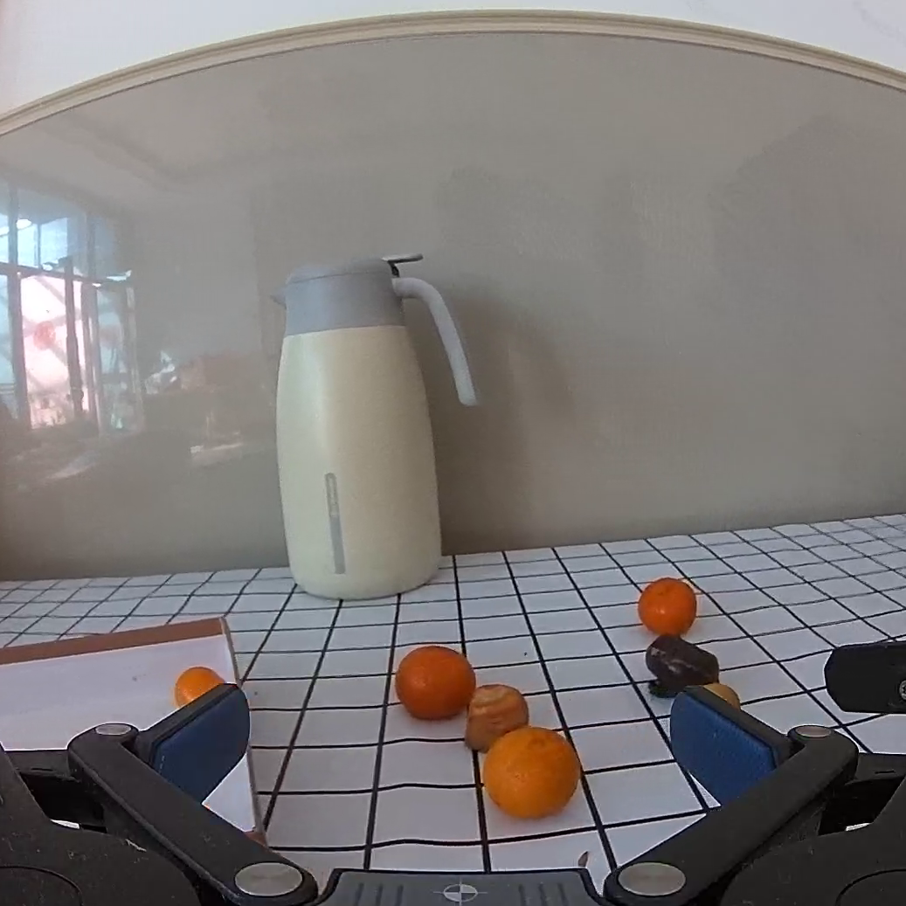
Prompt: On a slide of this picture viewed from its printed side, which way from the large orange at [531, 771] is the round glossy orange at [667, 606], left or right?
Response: Right

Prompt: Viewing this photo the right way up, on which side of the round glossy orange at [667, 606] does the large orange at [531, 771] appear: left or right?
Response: Left

